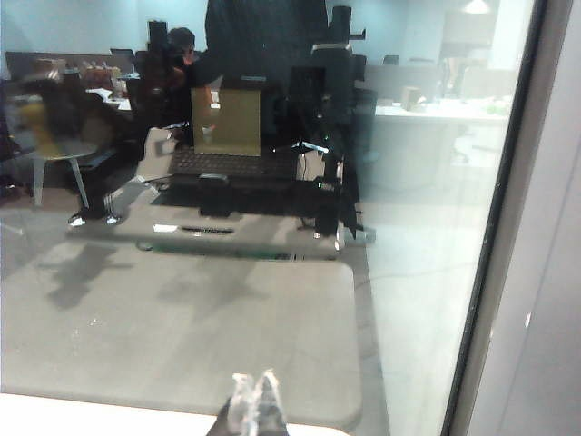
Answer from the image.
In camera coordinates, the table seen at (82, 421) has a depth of 54.4 cm.
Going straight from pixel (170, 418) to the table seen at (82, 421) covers 11.3 cm.
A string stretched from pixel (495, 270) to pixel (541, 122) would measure 16.0 cm.
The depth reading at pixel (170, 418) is 55.6 cm.
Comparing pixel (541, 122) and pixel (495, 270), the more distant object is pixel (495, 270).
